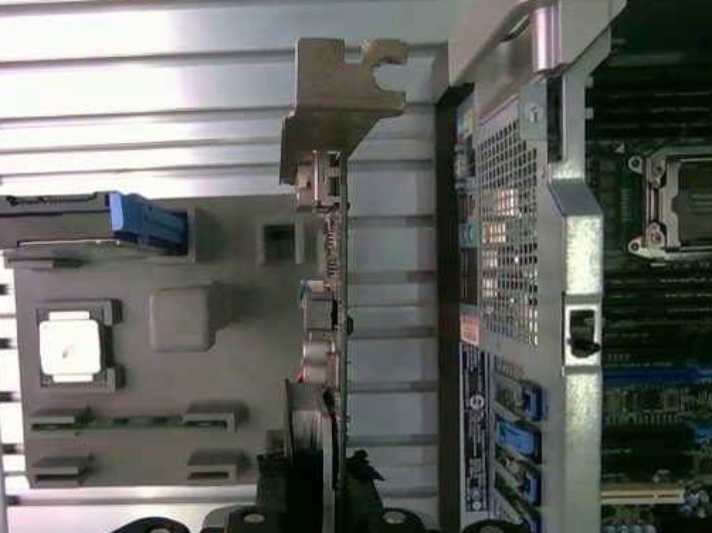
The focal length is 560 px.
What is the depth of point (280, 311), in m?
0.401
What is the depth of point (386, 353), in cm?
40.6
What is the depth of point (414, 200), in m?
0.398
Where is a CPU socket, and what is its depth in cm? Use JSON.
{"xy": [694, 184], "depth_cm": 37.0}
